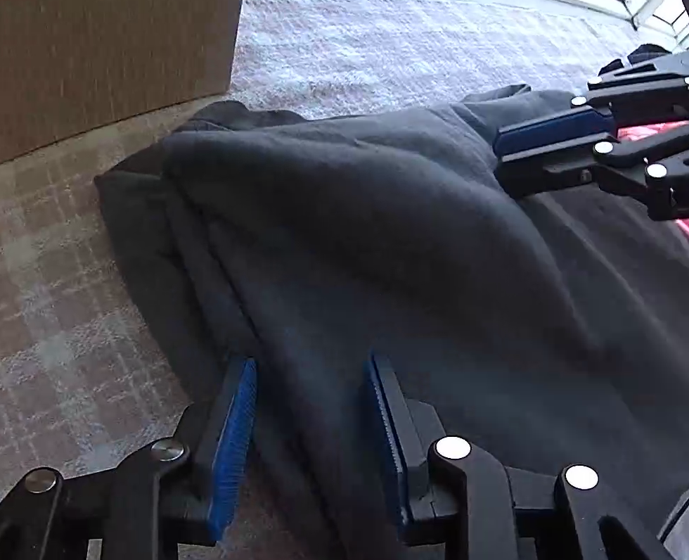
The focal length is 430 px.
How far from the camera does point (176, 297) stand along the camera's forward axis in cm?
13.2

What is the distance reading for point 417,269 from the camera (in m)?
0.136

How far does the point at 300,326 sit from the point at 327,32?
0.596 ft

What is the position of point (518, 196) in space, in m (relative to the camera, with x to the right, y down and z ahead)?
(0.072, -0.033, 0.167)

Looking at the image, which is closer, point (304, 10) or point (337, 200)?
point (337, 200)

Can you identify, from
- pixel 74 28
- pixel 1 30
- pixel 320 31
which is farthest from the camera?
pixel 320 31

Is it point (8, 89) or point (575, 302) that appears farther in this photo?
point (575, 302)

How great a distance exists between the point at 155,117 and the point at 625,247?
0.217 metres

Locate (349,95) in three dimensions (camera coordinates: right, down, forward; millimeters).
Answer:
(4, -92, 204)

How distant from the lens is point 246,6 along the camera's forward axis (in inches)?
8.05

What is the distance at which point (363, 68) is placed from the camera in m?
0.217

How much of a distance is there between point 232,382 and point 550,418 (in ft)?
0.350

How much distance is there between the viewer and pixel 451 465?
0.075m

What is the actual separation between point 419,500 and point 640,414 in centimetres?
12.6

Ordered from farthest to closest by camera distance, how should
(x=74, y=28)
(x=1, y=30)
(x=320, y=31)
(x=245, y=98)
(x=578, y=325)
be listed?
(x=320, y=31)
(x=245, y=98)
(x=578, y=325)
(x=74, y=28)
(x=1, y=30)

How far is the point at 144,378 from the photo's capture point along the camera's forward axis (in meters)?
0.124

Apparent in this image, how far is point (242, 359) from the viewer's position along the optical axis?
0.114m

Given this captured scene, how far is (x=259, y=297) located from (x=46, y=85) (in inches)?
4.45

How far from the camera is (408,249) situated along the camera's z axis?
13.4 cm

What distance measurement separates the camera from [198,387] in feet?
0.416

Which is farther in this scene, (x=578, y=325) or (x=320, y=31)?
(x=320, y=31)

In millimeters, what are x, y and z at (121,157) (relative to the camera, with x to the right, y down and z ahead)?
(-86, -47, 147)

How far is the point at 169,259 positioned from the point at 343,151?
0.221 ft
